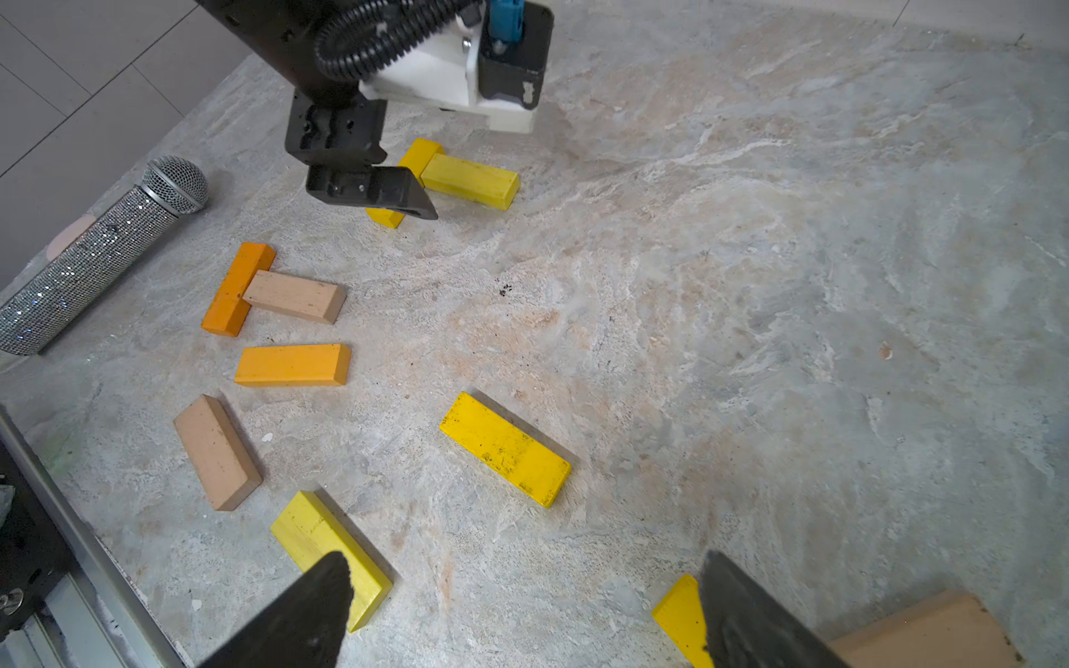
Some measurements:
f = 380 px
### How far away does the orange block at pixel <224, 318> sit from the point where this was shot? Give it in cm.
Approximately 34.1 cm.

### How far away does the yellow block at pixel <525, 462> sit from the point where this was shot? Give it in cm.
Approximately 24.6 cm.

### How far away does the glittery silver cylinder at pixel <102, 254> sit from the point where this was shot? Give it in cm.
Approximately 37.3 cm.

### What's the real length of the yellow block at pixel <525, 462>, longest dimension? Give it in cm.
I'd say 9.1 cm.

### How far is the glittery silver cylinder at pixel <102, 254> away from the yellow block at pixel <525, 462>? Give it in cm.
46.6 cm

